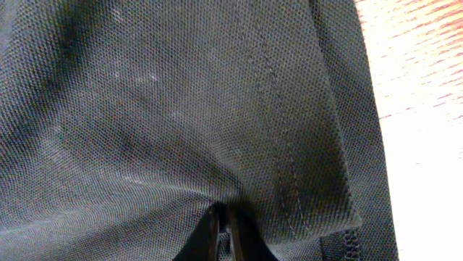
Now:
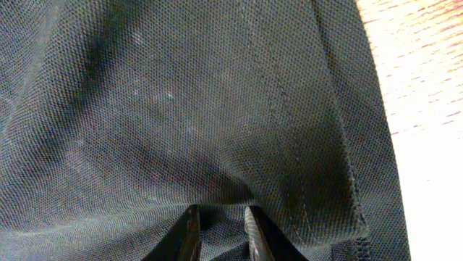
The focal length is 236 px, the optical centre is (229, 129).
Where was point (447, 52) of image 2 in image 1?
[441, 32]
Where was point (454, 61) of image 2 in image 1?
[447, 42]
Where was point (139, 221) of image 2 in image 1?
[124, 211]
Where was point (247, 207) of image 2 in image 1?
moved
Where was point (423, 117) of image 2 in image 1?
[415, 100]
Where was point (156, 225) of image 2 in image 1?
[144, 213]
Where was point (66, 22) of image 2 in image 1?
out of view
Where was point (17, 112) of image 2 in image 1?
out of view
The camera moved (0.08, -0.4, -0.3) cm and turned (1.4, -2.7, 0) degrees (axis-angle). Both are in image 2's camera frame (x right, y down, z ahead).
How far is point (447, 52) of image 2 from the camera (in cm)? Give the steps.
In image 1: (441, 32)
Lens distortion: small
Corrected for the turn = (441, 32) rotated by (-1.4, 2.7, 0) degrees = (460, 34)
Shift in y = 34 - 52 = -18 px
Pixels from centre = 34 - 129 = -95 px
Depth = (focal length × move down - pixels from centre × move ahead) / shift = (236 × (-0.4) - (-95) × (-0.3)) / (-18) = (-94.4 - 28.5) / (-18) = -122.9 / (-18) = 6.8 cm
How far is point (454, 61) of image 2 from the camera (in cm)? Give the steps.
In image 1: (447, 42)
Lens distortion: small
Corrected for the turn = (447, 42) rotated by (-1.4, 2.7, 0) degrees = (466, 45)
Shift in y = 45 - 61 = -16 px
Pixels from centre = 45 - 129 = -84 px
Depth = (focal length × move down - pixels from centre × move ahead) / shift = (236 × (-0.4) - (-84) × (-0.3)) / (-16) = (-94.4 - 25.2) / (-16) = -119.6 / (-16) = 7.5 cm
